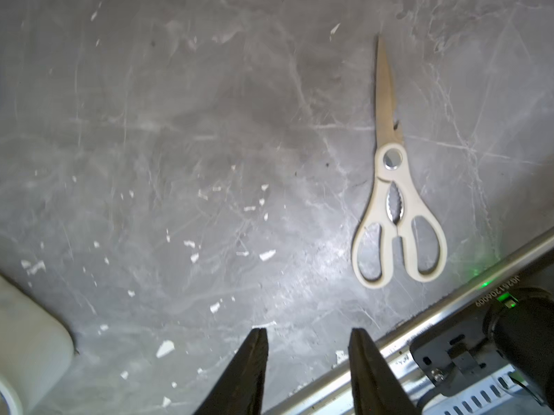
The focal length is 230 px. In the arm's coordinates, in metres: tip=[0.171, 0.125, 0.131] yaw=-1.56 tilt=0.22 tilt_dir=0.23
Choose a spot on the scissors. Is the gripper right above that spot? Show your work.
Scissors: pixel (392, 170)
Where the gripper would land: (309, 229)
Gap right in the picture: about 0.069 m
Gap up in the picture: about 0.052 m
Picture right, in the arm's axes = (cos(yaw), sin(yaw)) = (cos(-1.56), sin(-1.56)) = (0.011, -1.000)
Picture up, in the arm's axes = (-sin(yaw), cos(yaw)) = (1.000, 0.011)
Move = gap right * picture right + gap up * picture up = 0.069 * (0.011, -1.000) + 0.052 * (1.000, 0.011) = (0.053, -0.068) m
New position = tip + move = (0.171, 0.125) + (0.053, -0.068) = (0.224, 0.057) m
Distance to move = sqrt(0.053^2 + (-0.068)^2) = 0.086 m
Lined up (within 0.02 m)? 0.086 >= 0.02, so no
